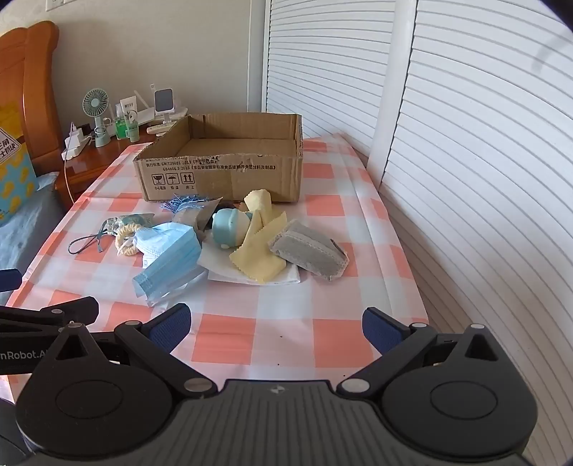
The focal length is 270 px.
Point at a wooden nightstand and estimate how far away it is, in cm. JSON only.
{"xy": [84, 169], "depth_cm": 61.3}
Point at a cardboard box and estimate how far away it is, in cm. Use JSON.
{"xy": [225, 156], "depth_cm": 33.6}
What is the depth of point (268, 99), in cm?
100.0
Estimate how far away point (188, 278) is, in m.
0.272
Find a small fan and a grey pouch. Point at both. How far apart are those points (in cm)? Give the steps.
Small fan: at (94, 104), depth ≈ 64.1 cm
Grey pouch: at (299, 245), depth ≈ 30.2 cm
Offset across the image ≈ 79.6 cm
Depth offset = 64.1 - 30.2 = 33.9 cm
Total distance = sqrt(offset across the image^2 + depth offset^2) = sqrt(79.6^2 + 33.9^2) = 86.5 cm
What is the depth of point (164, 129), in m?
0.751
